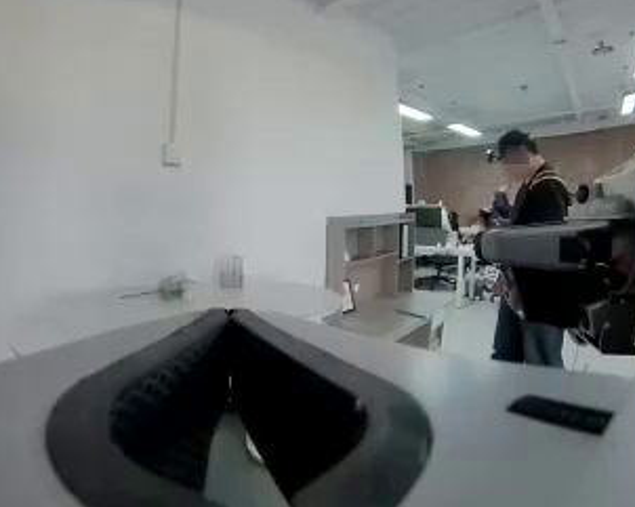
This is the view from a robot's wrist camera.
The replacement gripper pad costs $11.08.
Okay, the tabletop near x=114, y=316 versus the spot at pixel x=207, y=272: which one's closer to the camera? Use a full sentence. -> When the tabletop near x=114, y=316 and the spot at pixel x=207, y=272 are compared by distance to the camera, the closer is the tabletop near x=114, y=316.
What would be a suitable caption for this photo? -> A robot gripper over a pale table in a bright office, with a person standing in the background.
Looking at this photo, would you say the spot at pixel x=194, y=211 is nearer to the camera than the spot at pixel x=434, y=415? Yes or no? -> no
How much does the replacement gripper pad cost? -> $11.08
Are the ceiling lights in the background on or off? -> They are on.
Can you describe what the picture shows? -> A dark gripper is in the foreground above a light-coloured table, with a white wall, a grey shelf unit and a person in dark clothing standing beyond it.
